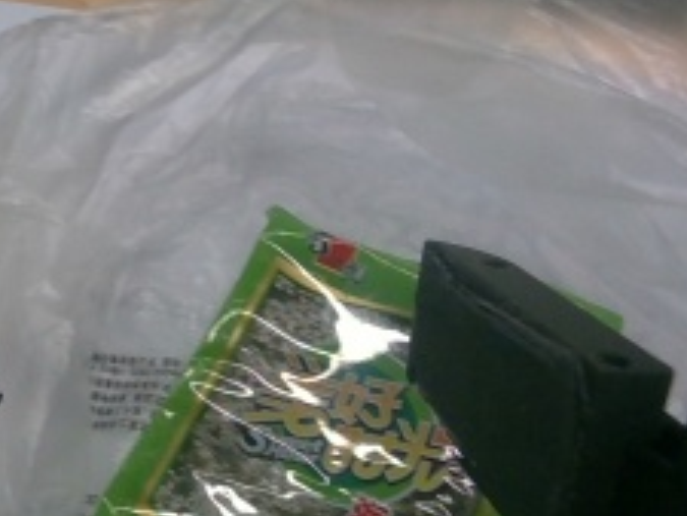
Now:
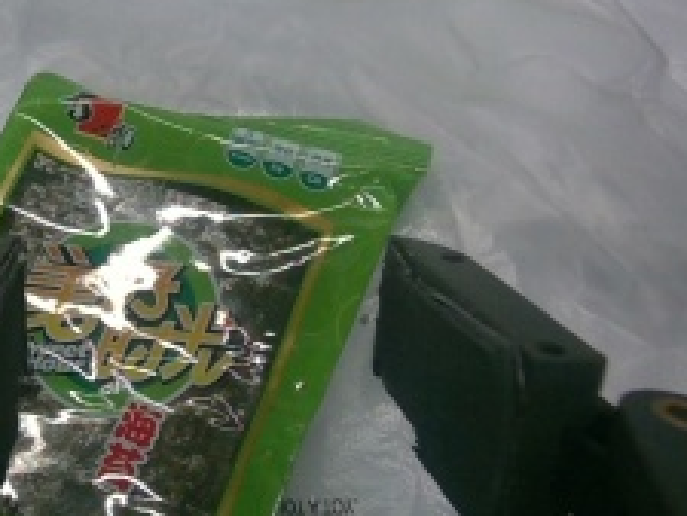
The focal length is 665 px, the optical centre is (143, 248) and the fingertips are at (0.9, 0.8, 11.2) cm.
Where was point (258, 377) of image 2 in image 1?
[473, 491]
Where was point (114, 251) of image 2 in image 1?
[343, 366]
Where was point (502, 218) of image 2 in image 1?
[686, 386]
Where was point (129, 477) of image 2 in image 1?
out of view
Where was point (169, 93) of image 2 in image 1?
[374, 234]
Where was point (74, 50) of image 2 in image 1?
[290, 186]
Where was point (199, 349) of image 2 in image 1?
[421, 460]
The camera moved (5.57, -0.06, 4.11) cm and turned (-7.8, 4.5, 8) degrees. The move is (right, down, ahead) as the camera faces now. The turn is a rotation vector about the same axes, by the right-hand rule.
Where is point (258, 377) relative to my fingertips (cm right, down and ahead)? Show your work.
In image 1: (473, 491)
Lens distortion: small
With the camera's turn undone = (473, 491) rotated by (7.8, -4.5, -8) degrees = (423, 346)
Shift in x = 423 - 258 = 165 px
Pixels from centre = 423 - 143 = 280 px
Depth = (focal length * move right - pixels from centre * move ahead) / shift = (665 * 5.57 - 280 * 4.11) / 165 = (3704.05 - 1150.8) / 165 = 2553.25 / 165 = 15.5 cm
Right of the camera = (x - centre x) * depth / focal length = (258 - 143) * 15.5 / 665 = 2.7 cm
Down from the camera = (y - centre y) * depth / focal length = (377 - 248) * 15.5 / 665 = 3.0 cm
Offset = (right, down, depth) - fingertips = (2.7, 3.0, 15.5) - (0.9, 0.8, 11.2) = (1.8, 2.2, 4.3) cm
If I closed now, would that point be between the fingertips? no
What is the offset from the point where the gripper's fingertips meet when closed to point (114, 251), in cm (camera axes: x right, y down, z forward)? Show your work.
In image 1: (343, 366)
Lens distortion: small
With the camera's turn undone = (343, 366) rotated by (7.8, -4.5, -8) degrees = (293, 249)
Shift in x = 293 - 114 = 179 px
Pixels from centre = 293 - 143 = 150 px
Depth = (focal length * move right - pixels from centre * move ahead) / shift = (665 * 5.57 - 150 * 4.11) / 179 = (3704.05 - 616.5) / 179 = 3087.55 / 179 = 17.2 cm
Right of the camera = (x - centre x) * depth / focal length = (114 - 143) * 17.2 / 665 = -0.8 cm
Down from the camera = (y - centre y) * depth / focal length = (251 - 248) * 17.2 / 665 = 0.1 cm
Offset = (right, down, depth) - fingertips = (-0.8, 0.1, 17.2) - (0.9, 0.8, 11.2) = (-1.7, -0.7, 6.0) cm
If I closed now, would that point be between the fingertips? no
